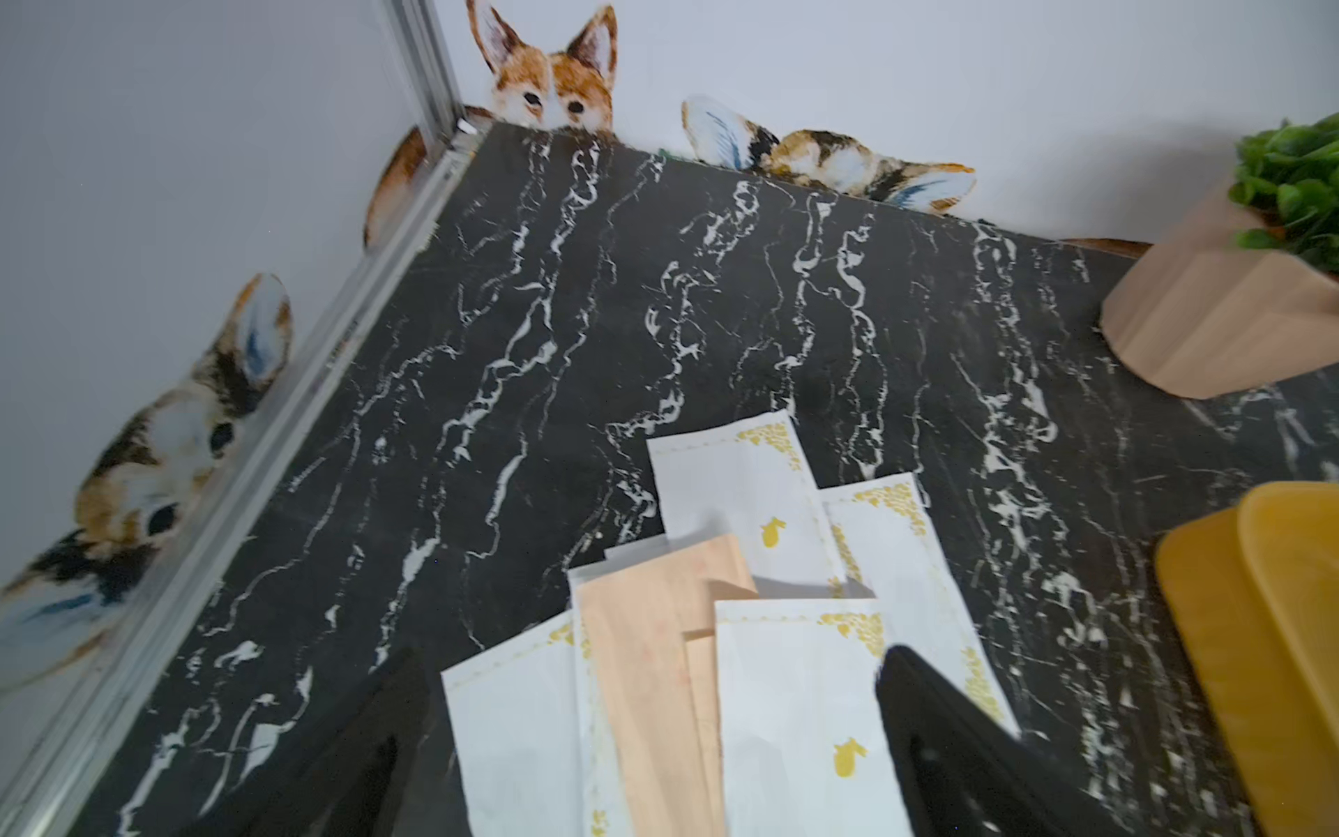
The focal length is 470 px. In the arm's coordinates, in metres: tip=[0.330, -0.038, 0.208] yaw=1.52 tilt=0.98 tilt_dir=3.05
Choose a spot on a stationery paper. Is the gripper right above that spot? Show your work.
Stationery paper: pixel (509, 690)
Going straight down, the gripper lands at: (633, 683)
Gap right in the image ~ -0.069 m
Gap up in the image ~ -0.003 m
Image right, in the arm's axes = (cos(yaw), sin(yaw)) = (cos(1.52), sin(1.52)) = (0.051, 0.999)
Image up, in the arm's axes = (-sin(yaw), cos(yaw)) = (-0.999, 0.051)
Move = gap right * image right + gap up * image up = -0.069 * (0.051, 0.999) + (-0.003) * (-0.999, 0.051) = (-0.001, -0.069) m
New position = tip + move = (0.330, -0.038) + (-0.001, -0.069) = (0.329, -0.107) m
Distance to move = sqrt((-0.001)**2 + (-0.069)**2) = 0.069 m
Lined up (within 0.02 m)? 0.069 >= 0.02, so no
